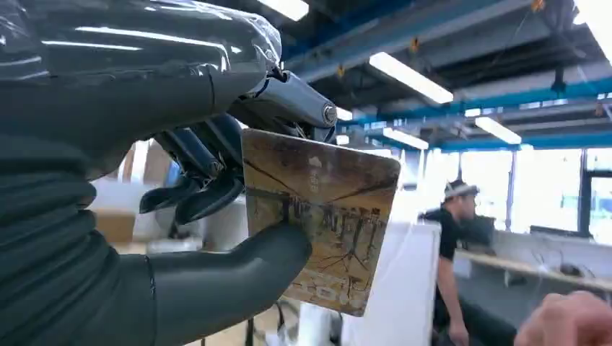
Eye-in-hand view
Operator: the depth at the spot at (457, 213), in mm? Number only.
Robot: 1827
